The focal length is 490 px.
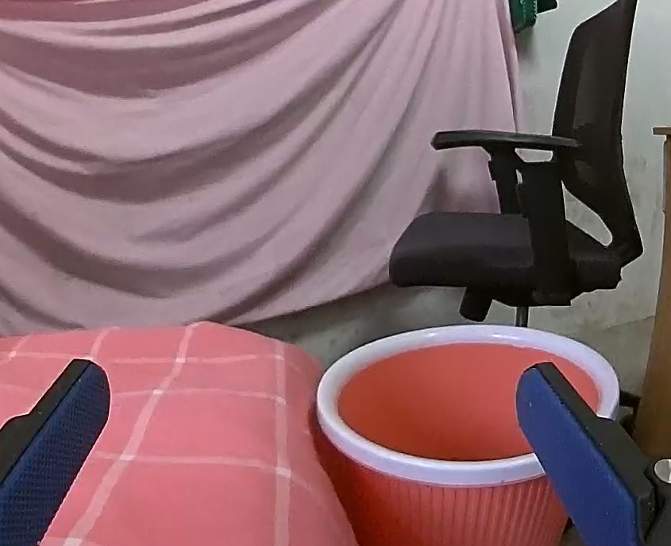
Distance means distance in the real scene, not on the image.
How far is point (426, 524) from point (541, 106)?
53.73 inches

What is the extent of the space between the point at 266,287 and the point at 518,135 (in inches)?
31.31

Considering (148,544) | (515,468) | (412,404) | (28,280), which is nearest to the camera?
(148,544)

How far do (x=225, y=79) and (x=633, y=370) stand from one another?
4.664 feet

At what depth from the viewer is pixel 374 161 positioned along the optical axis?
124.6 centimetres

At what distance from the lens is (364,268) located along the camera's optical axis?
4.314 feet

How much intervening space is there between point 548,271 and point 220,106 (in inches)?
34.47

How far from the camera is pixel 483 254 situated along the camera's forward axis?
2.601 feet

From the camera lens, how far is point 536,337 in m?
0.505

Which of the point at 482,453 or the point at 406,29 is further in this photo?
the point at 406,29

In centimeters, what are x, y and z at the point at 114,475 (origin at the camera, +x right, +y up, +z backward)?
(-13.3, -12.9, -26.2)

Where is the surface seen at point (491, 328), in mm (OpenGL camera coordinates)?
(179, -66, -539)

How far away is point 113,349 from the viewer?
1.633 feet

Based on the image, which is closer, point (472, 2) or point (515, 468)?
point (515, 468)

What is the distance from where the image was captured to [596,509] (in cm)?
7.1

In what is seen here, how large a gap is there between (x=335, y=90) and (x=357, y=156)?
0.603 ft

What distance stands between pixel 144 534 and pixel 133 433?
117 mm

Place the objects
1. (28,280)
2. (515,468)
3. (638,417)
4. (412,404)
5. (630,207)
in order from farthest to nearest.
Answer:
(28,280)
(638,417)
(630,207)
(412,404)
(515,468)

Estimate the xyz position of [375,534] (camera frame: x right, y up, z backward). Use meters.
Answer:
(0.035, -0.216, -0.361)

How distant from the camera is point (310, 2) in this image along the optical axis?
1145 mm

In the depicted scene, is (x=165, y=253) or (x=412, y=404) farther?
(x=165, y=253)

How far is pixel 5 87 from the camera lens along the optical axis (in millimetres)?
1028

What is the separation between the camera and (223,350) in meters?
0.505
